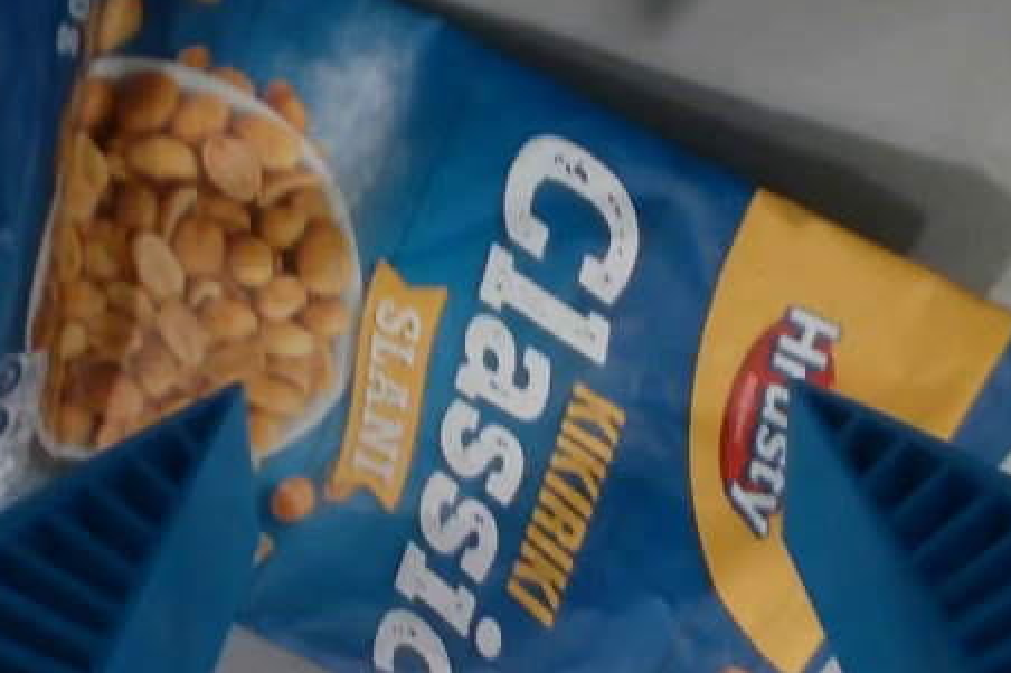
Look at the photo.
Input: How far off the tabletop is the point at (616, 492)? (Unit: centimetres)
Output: Its height is 2.2 cm.
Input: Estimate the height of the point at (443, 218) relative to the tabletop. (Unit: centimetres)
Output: It's 1.5 cm up.
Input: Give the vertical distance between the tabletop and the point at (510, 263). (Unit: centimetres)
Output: It's 1.8 cm up.
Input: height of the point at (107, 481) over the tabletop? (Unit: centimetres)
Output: It's 15.8 cm up.
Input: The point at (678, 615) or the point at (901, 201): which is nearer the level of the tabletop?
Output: It's the point at (901, 201).
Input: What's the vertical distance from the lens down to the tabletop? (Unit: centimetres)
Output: It's 27.3 cm up.
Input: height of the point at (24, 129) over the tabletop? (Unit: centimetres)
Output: Its height is 3.3 cm.
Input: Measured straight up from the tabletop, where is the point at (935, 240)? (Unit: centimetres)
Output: It's 0.0 cm up.
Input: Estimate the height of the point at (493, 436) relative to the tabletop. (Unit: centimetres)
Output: It's 1.6 cm up.
